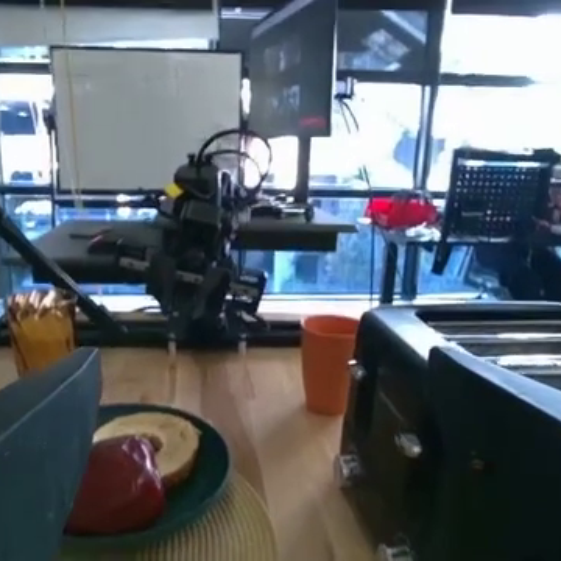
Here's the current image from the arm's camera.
Measured in the wrist cam image, the dark teal plate at (215, 466)'s vertical distance from the end effector's aim line is 26.1 cm down.
To be in line with the dark teal plate at (215, 466), the fingertips should slide 1.6 cm left.
The approach depth from the fingertips to the dark teal plate at (215, 466) is about 27.5 cm.
